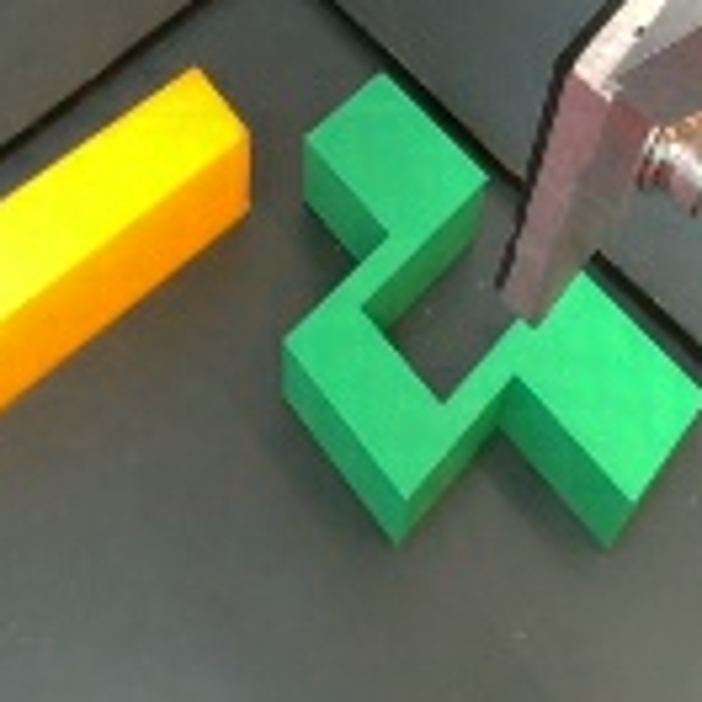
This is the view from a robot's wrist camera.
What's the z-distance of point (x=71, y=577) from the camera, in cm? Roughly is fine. Around 29 centimetres
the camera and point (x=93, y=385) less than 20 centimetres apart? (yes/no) No
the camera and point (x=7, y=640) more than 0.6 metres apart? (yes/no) No
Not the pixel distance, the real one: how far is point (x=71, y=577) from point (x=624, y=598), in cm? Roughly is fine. Around 19 centimetres
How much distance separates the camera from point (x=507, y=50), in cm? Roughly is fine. Around 36 centimetres
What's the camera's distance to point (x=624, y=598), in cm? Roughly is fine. Around 30 centimetres
